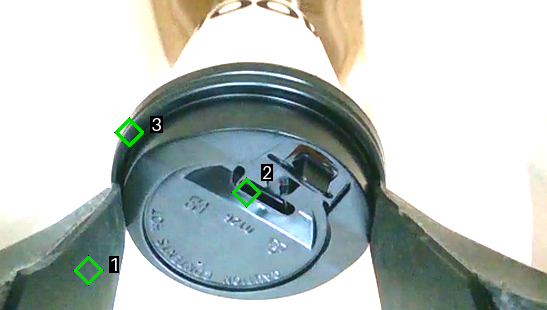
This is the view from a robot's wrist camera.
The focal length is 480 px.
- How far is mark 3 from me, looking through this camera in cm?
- 13.8 centimetres.
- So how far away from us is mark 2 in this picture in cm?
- 13.7 centimetres.
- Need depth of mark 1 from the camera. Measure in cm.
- 10.8 centimetres.
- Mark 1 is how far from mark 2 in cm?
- 4.7 centimetres.
